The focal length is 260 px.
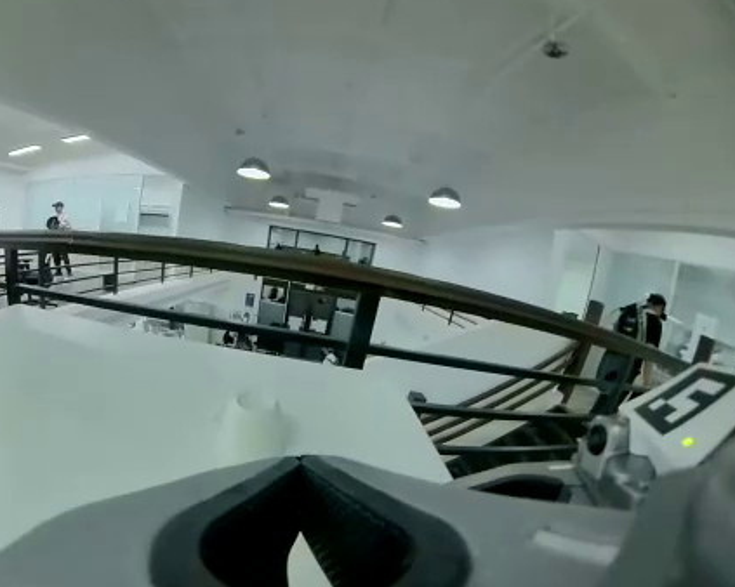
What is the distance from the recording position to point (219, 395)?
1.145 feet

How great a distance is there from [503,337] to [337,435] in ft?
9.489

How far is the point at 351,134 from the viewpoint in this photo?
4.127 m

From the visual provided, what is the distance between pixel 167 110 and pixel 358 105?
255.0 centimetres

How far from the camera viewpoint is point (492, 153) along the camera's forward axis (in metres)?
3.865

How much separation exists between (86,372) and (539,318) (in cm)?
112.2

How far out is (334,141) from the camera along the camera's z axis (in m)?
4.355

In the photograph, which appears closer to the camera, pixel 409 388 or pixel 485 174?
pixel 409 388

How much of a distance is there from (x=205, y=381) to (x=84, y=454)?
0.233m

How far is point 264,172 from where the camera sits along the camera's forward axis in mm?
3609

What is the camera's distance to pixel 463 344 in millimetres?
2615

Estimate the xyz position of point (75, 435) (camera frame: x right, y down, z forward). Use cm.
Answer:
(-32.6, 15.6, 15.4)

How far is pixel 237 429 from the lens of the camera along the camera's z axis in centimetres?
25.2

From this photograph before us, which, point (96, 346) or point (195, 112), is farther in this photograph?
point (195, 112)

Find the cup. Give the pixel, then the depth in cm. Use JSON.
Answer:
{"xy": [254, 424], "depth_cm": 25.8}

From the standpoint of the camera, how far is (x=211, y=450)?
0.760ft

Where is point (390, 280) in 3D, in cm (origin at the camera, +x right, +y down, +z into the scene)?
(6.0, -3.5, 71.8)

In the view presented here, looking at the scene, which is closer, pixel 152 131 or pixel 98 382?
pixel 98 382
